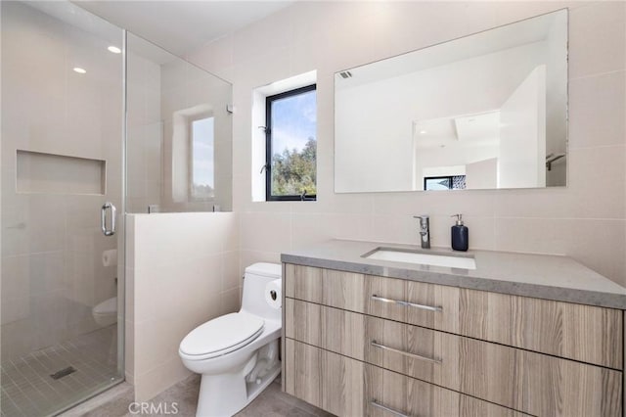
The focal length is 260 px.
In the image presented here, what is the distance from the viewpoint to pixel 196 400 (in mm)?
1537

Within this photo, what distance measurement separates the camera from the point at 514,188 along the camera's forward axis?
1260 mm

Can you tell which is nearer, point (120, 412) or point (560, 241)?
point (560, 241)

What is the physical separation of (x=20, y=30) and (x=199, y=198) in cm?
136

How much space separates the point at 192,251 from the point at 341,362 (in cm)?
122

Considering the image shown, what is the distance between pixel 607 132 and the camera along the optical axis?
1.10 m

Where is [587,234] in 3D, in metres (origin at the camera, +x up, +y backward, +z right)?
(-0.11, -1.14, 1.19)

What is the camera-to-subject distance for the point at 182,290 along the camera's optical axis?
173 centimetres

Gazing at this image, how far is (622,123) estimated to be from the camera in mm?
1078

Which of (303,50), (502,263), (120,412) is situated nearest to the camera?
(502,263)

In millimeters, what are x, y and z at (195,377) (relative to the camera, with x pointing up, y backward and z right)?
(-1126, -1755, -787)

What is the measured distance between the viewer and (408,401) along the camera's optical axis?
0.99 metres

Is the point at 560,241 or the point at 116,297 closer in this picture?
the point at 560,241

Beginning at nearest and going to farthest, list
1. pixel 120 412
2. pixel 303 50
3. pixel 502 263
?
1. pixel 502 263
2. pixel 120 412
3. pixel 303 50

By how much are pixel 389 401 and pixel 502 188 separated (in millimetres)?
1085

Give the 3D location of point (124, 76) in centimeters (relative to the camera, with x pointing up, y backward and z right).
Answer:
(86, -172, -123)

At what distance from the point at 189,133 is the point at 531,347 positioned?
2.26 m

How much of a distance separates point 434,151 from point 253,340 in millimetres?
1436

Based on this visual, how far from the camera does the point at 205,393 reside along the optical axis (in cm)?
138

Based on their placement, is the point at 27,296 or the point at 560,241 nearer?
the point at 560,241

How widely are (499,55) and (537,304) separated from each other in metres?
1.18

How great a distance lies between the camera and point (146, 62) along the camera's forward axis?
1.83 metres

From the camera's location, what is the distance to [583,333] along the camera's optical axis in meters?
0.74
